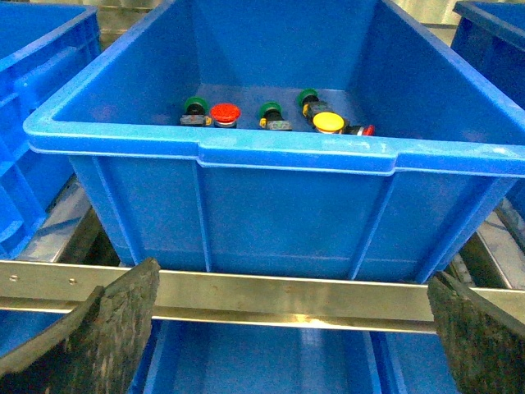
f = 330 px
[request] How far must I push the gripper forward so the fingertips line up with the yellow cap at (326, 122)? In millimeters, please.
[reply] 418 millimeters
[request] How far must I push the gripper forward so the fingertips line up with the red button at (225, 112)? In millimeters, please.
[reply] 430 millimeters
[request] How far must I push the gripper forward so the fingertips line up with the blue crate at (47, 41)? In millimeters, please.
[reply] 308 millimeters
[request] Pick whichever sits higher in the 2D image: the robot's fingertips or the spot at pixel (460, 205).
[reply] the spot at pixel (460, 205)
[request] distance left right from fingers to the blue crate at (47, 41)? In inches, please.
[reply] left 9.3 inches
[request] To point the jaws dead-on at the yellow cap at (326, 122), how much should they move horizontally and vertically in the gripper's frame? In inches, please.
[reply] right 3.6 inches, down 3.0 inches
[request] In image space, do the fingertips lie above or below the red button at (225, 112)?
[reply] below
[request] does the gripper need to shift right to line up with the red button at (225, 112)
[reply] no
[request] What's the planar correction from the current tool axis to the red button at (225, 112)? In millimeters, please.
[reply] left 66 millimeters, down 65 millimeters
